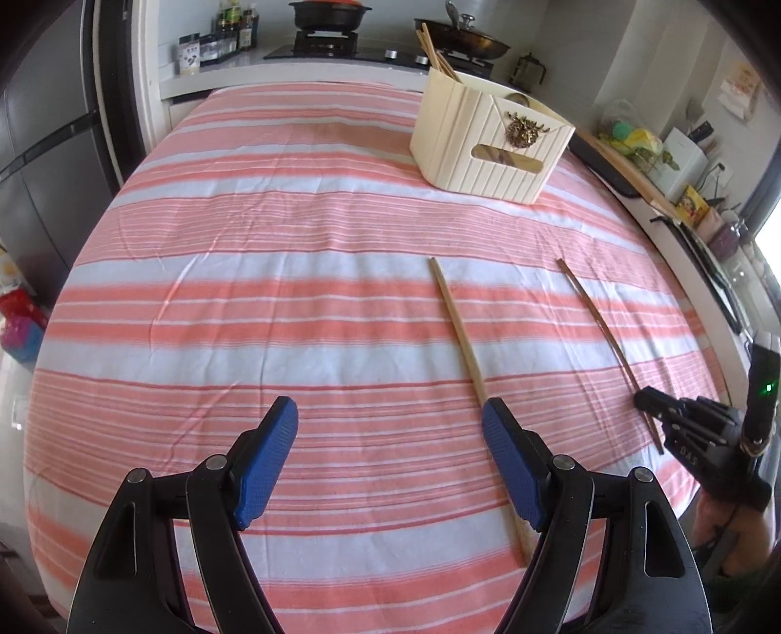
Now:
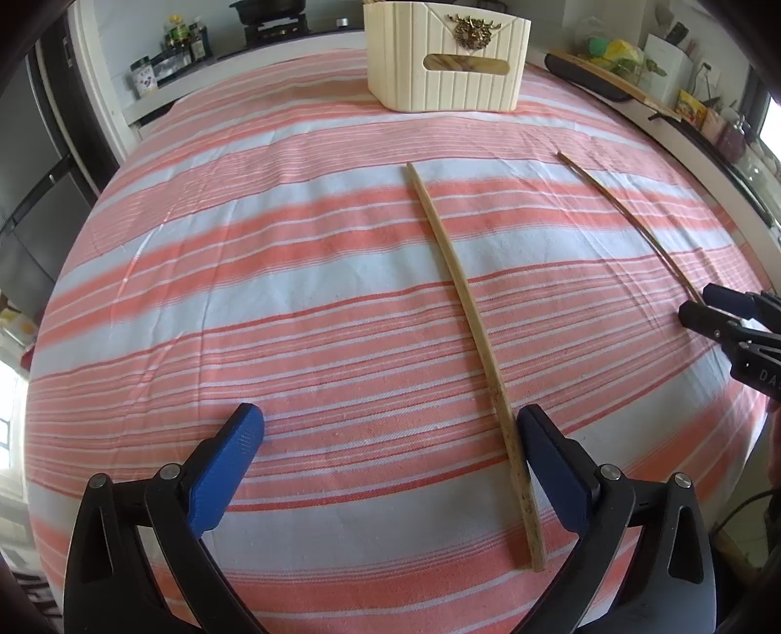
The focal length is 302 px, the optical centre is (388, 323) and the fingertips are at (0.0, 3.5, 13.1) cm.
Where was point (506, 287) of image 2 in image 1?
[500, 389]
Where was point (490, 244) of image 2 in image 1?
[495, 352]
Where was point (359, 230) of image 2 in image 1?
[399, 322]
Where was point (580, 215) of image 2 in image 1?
[566, 328]
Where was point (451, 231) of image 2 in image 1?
[469, 333]
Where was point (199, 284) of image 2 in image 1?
[253, 336]
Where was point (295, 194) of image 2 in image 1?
[343, 266]
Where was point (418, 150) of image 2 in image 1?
[450, 244]
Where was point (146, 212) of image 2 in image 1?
[185, 228]
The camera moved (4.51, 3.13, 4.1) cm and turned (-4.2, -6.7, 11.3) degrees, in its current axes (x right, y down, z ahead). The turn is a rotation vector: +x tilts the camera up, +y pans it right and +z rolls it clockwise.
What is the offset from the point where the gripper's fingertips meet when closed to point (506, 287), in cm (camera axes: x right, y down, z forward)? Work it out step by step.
Same point in image 1: (500, 389)
Lens distortion: too large to triangulate
Depth ≈ 14.0 cm
Right of the camera ≈ 5.8 cm
Down from the camera ≈ -1.8 cm
From the fingertips = (right, down, depth) - fingertips = (5.8, -1.8, 14.0) - (0.0, 3.5, 13.1) = (5.8, -5.3, 0.9) cm
Is that point where the fingertips would close? no
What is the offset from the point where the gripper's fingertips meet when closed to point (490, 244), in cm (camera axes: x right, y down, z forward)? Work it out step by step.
Same point in image 1: (495, 352)
Lens distortion: too large to triangulate
Depth ≈ 15.5 cm
Right of the camera ≈ 5.6 cm
Down from the camera ≈ -4.3 cm
From the fingertips = (right, down, depth) - fingertips = (5.6, -4.3, 15.5) - (0.0, 3.5, 13.1) = (5.6, -7.8, 2.4) cm
Is that point where the fingertips would close? no
